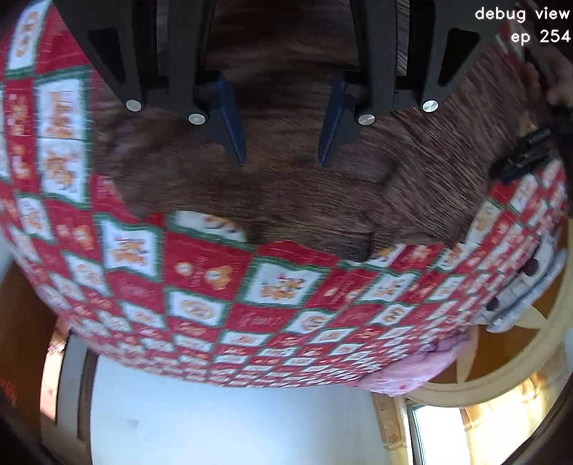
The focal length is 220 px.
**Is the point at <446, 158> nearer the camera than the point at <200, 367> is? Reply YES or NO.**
YES

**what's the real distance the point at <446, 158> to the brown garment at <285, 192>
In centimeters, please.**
15.1

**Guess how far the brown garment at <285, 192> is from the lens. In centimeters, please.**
17.0

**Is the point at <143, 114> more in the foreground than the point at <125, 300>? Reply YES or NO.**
YES

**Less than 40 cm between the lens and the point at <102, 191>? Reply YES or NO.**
YES

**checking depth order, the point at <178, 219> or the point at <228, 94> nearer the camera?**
point at <228, 94>

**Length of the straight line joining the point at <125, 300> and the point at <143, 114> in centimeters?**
31.6

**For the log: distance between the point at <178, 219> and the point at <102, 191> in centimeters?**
8.9

